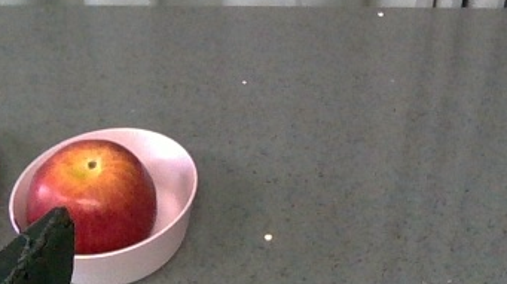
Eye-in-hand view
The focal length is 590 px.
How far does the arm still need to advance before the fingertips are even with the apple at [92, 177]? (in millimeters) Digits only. 206
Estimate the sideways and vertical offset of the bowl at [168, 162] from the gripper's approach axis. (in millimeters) 80 left, then 184 down
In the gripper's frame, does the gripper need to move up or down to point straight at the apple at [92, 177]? down
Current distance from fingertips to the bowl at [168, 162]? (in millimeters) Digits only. 330
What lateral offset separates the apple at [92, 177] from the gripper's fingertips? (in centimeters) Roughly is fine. 11 left
